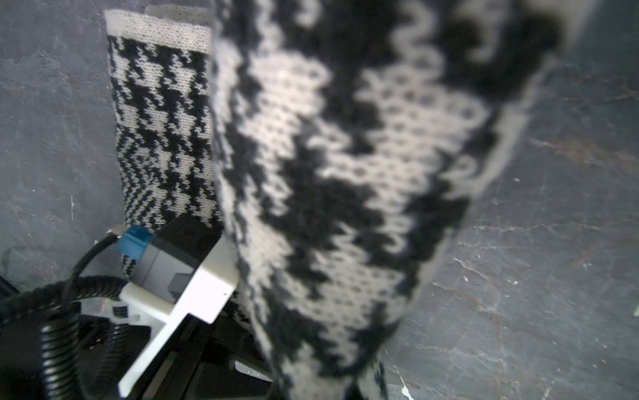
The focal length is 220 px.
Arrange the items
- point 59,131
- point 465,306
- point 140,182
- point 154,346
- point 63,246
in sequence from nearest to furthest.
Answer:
point 154,346
point 465,306
point 140,182
point 59,131
point 63,246

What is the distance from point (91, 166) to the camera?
0.724ft

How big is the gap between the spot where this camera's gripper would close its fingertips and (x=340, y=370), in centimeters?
3.8

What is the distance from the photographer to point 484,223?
0.470ft

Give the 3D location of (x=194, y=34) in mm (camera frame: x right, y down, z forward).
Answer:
(-82, -106, 154)

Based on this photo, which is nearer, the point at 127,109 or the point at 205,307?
the point at 205,307

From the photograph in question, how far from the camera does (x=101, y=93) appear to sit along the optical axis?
20.0cm

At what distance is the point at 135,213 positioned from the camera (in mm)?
194

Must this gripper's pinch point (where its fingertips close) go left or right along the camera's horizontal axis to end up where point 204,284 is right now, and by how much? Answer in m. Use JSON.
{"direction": "left", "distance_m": 0.053}

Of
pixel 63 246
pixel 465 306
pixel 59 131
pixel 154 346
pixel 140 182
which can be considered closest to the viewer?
pixel 154 346

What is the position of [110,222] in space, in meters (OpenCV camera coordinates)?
(-0.206, 0.022, 0.227)

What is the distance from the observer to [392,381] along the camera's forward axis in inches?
7.08

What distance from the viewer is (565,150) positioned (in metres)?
0.13

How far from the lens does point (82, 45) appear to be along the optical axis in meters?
0.20

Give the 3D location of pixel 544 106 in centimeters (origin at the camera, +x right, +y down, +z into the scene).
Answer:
(13.0, -4.8, 12.5)

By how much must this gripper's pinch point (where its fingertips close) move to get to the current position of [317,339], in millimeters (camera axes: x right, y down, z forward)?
(0, -17, -38)

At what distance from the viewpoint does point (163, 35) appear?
15.3 centimetres

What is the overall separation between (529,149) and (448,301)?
103mm

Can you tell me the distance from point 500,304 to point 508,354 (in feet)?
0.12

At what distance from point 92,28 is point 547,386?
0.43 metres

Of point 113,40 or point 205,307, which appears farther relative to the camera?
point 113,40

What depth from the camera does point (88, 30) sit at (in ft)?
0.63

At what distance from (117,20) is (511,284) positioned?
12.88 inches

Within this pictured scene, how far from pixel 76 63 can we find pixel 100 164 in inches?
3.34

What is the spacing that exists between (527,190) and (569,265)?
0.05 metres

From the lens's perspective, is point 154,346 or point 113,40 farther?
point 113,40

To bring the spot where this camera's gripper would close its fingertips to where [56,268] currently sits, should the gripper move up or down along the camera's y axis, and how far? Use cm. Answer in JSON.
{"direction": "down", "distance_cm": 2.6}
